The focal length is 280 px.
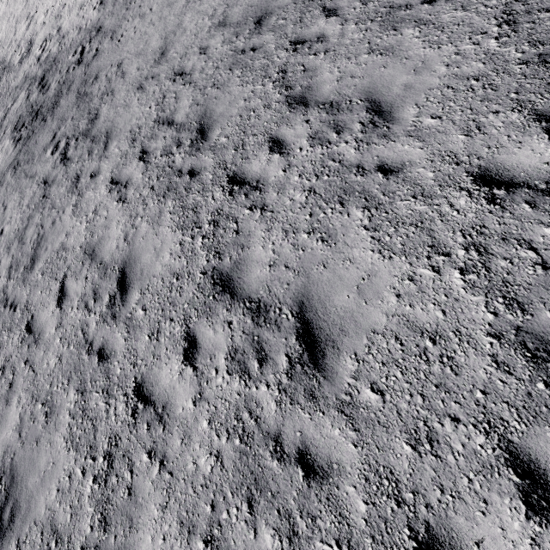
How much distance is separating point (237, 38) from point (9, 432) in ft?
36.0

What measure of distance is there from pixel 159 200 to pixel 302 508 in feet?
20.0

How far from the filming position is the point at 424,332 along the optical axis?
314cm

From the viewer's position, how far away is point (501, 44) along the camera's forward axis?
14.1 feet

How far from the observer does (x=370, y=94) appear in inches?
196

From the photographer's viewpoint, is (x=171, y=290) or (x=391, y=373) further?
(x=171, y=290)

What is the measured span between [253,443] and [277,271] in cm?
231

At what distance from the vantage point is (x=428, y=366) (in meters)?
3.00

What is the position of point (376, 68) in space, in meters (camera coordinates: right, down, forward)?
(1.92, -3.90, 5.19)

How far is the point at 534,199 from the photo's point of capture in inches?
128

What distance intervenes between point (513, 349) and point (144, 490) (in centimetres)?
477

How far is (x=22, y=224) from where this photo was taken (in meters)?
8.76

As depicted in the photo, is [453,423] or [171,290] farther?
[171,290]

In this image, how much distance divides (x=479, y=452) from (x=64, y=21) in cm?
2904

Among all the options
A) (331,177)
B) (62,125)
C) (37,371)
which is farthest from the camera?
(62,125)

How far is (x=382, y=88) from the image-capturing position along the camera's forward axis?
16.1 feet

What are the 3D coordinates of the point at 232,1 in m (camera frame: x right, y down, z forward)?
(-1.42, -9.16, 9.20)

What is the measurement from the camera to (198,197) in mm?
5746

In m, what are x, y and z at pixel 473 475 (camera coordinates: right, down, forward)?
(1.81, 1.83, 2.51)

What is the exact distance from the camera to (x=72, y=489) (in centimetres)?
416

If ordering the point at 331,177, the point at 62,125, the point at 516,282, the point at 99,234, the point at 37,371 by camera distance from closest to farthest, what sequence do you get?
the point at 516,282, the point at 331,177, the point at 37,371, the point at 99,234, the point at 62,125

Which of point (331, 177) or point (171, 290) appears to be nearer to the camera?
point (331, 177)

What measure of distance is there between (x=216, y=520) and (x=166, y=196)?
5809 millimetres
